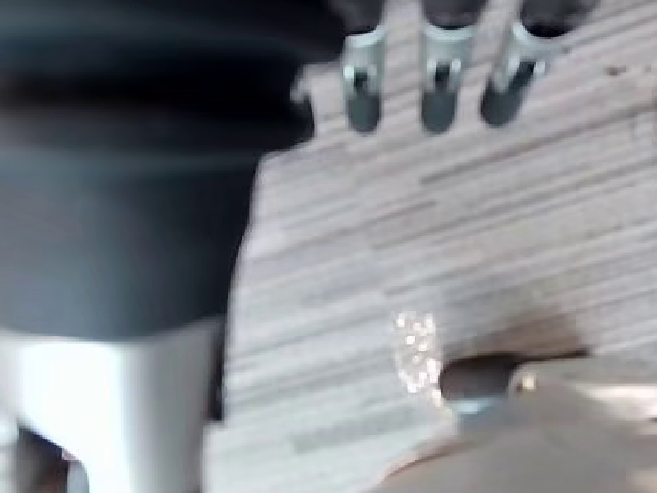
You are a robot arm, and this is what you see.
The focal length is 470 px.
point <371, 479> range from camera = 58.2 centimeters.
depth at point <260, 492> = 62.4 centimeters.
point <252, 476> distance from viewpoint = 63.1 centimeters.
